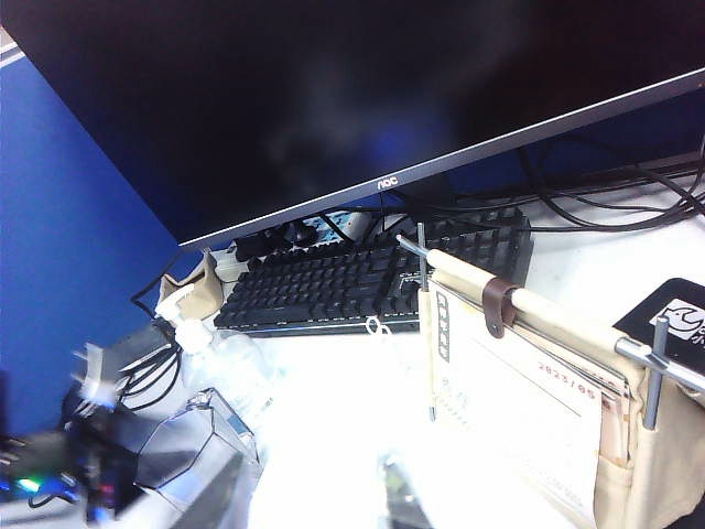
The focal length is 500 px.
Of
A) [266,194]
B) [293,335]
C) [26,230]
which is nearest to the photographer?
[266,194]

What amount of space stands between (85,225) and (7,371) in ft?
0.807

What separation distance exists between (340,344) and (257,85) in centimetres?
29.7

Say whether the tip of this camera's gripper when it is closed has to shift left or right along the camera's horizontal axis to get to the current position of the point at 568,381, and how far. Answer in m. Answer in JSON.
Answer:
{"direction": "right", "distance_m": 0.124}

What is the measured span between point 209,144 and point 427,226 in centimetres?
26.6

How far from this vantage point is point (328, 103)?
0.491m

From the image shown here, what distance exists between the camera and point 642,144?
57.6cm

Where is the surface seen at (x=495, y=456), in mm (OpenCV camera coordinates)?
(106, 150, 390)

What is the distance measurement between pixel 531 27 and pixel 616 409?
308 millimetres

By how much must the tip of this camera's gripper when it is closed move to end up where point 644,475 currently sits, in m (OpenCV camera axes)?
(0.154, 0.071, 0.159)

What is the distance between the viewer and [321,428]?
50.0 centimetres

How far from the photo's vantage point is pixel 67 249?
783mm

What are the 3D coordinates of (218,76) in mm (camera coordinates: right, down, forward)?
(-138, -184, 496)

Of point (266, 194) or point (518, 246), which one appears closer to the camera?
point (518, 246)

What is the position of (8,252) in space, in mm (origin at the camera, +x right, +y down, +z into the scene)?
(-496, -14, 711)

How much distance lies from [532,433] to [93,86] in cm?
53.6

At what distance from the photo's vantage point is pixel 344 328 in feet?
1.903

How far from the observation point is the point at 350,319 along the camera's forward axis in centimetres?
56.9

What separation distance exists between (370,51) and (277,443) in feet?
1.280

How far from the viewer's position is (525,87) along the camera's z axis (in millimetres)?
444

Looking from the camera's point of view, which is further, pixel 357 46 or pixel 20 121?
pixel 20 121

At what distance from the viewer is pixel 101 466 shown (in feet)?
1.390

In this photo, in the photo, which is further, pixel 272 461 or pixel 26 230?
pixel 26 230

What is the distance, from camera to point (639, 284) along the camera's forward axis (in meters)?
0.459

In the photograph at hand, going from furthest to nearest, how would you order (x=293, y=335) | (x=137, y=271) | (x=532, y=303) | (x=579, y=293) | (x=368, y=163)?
(x=137, y=271)
(x=293, y=335)
(x=368, y=163)
(x=579, y=293)
(x=532, y=303)

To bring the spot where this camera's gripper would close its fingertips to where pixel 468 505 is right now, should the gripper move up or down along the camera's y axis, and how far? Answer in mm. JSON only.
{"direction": "down", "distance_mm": 143}

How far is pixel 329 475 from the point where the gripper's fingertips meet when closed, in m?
0.387
